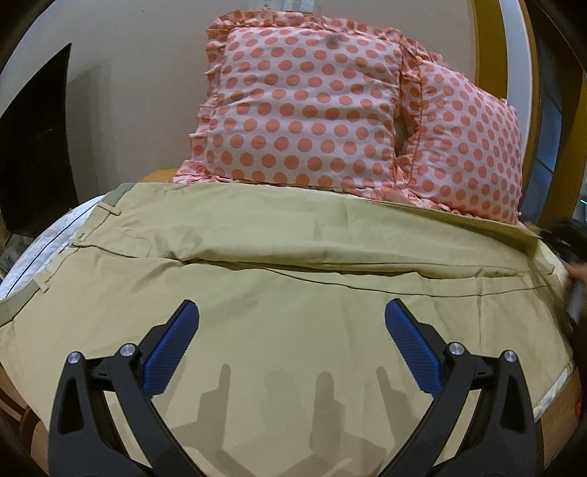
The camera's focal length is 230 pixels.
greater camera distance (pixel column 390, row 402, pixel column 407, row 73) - Pixel column 407, row 73
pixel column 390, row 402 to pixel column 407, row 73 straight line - 616 millimetres
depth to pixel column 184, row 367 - 125 millimetres
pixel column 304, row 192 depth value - 392 millimetres
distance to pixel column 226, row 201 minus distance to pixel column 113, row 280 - 162 millimetres
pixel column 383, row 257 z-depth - 230 millimetres
